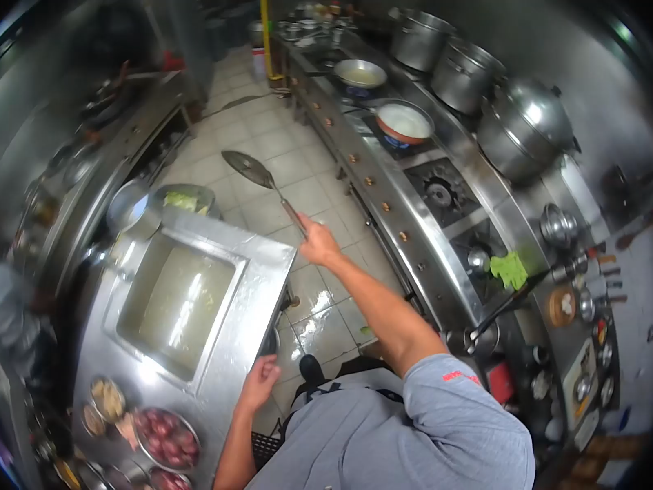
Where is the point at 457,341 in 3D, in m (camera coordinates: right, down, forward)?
(0.611, 0.444, 0.988)

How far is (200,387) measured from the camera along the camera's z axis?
570 millimetres

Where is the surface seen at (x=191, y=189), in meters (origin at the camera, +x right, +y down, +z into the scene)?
(-0.713, -0.297, 1.169)

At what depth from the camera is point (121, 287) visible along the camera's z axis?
63.9cm

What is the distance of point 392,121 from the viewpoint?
1044mm

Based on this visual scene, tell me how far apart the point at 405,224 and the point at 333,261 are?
0.660 metres

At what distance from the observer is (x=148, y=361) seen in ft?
1.931

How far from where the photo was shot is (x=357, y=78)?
1161 mm

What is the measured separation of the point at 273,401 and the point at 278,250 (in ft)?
3.506

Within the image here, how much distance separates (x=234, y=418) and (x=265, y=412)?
38.50 inches

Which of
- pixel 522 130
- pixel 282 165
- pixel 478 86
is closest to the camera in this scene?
pixel 522 130

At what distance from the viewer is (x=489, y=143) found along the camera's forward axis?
852 millimetres

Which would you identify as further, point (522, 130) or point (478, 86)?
point (478, 86)

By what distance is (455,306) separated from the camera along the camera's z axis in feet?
3.024

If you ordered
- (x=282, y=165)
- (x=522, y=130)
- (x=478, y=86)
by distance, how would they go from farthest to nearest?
(x=282, y=165) > (x=478, y=86) > (x=522, y=130)

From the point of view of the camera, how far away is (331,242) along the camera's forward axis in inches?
21.11

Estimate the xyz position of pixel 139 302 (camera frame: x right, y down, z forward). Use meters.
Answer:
(-0.655, 0.205, 0.684)

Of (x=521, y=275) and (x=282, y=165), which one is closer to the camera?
(x=521, y=275)

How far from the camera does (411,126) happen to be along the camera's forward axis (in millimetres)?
1037

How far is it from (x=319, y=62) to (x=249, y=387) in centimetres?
196.0

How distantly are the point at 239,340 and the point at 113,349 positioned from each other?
49.3 cm

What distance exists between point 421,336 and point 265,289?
46.8 cm
